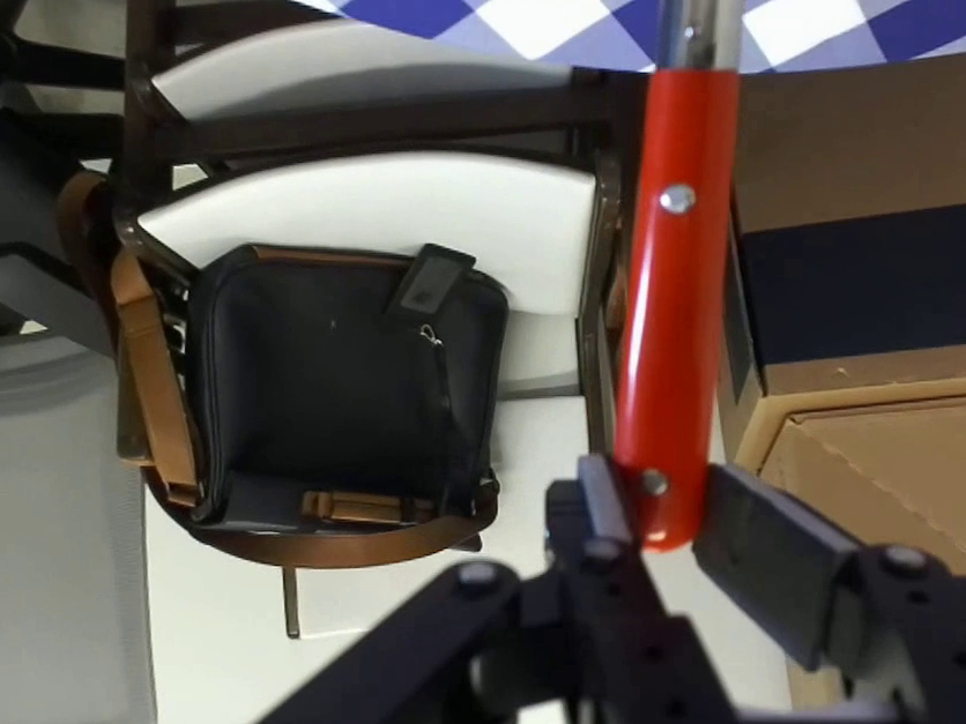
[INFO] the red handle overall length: 8.8 cm
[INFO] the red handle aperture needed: 1.7 cm
